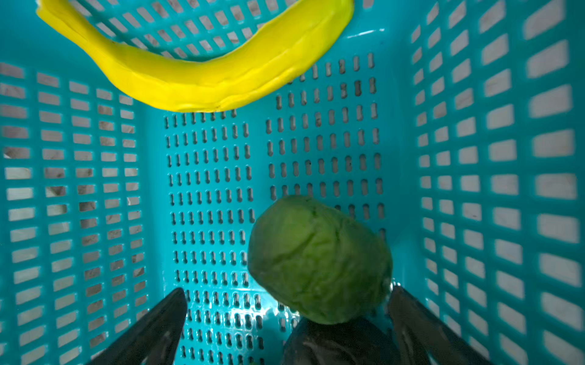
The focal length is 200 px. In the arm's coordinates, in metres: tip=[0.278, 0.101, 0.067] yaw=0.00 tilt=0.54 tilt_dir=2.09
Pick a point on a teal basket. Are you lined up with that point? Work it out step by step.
Teal basket: pixel (427, 130)
Where the gripper would land: (289, 291)
Offset right in the image ≈ 0.069 m
Offset up in the image ≈ 0.075 m
Image right, in the arm's axes = (cos(yaw), sin(yaw)) = (cos(0.00), sin(0.00)) = (1.000, 0.000)
Image up, in the arm's axes = (-sin(yaw), cos(yaw)) = (0.000, 1.000)
Move = offset right × image right + offset up × image up = 0.069 × (1.000, 0.000) + 0.075 × (0.000, 1.000) = (0.069, 0.075) m
New position = tip + move = (0.278, 0.101) + (0.069, 0.075) = (0.347, 0.176) m
Distance to move = √(0.069² + 0.075²) = 0.102 m
Lined up (within 0.02 m)? 0.102 ≥ 0.02, so no
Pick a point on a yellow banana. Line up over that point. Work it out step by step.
Yellow banana: pixel (220, 84)
Where the gripper would land: (289, 291)
Offset right in the image ≈ -0.050 m
Offset up in the image ≈ 0.108 m
Image right, in the arm's axes = (cos(yaw), sin(yaw)) = (cos(0.00), sin(0.00)) = (1.000, 0.000)
Image up, in the arm's axes = (-sin(yaw), cos(yaw)) = (0.000, 1.000)
Move = offset right × image right + offset up × image up = -0.050 × (1.000, 0.000) + 0.108 × (0.000, 1.000) = (-0.050, 0.108) m
New position = tip + move = (0.278, 0.101) + (-0.050, 0.108) = (0.228, 0.209) m
Distance to move = √((-0.050)² + 0.108²) = 0.119 m
Already lined up (within 0.02 m)? 0.119 ≥ 0.02, so no
